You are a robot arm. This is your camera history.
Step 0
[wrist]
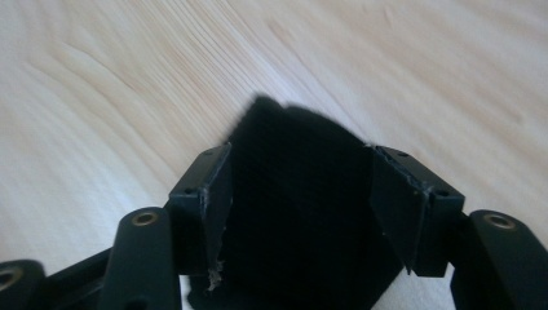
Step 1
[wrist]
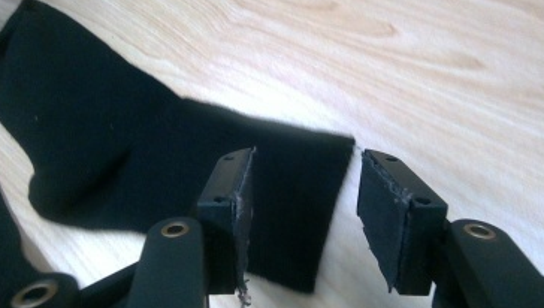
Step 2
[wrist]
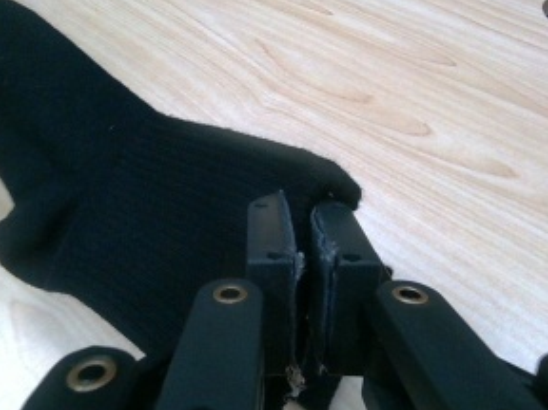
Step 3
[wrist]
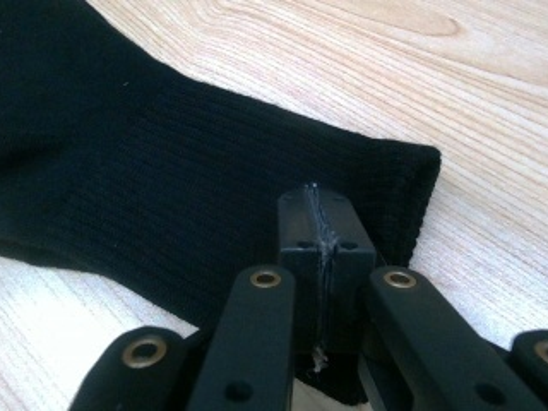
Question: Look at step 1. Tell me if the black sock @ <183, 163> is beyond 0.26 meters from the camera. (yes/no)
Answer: no

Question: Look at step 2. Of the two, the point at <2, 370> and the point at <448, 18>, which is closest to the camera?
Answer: point at <2, 370>

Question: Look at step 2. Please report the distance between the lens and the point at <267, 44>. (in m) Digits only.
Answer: 0.297

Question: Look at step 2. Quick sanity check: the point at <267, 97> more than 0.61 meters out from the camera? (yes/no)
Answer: no

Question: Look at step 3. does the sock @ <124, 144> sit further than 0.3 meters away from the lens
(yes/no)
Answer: no

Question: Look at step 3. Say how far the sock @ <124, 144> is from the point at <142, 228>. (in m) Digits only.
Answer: 0.035

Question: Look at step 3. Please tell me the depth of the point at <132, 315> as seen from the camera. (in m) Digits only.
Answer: 0.105

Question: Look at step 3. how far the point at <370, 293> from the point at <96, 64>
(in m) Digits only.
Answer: 0.135

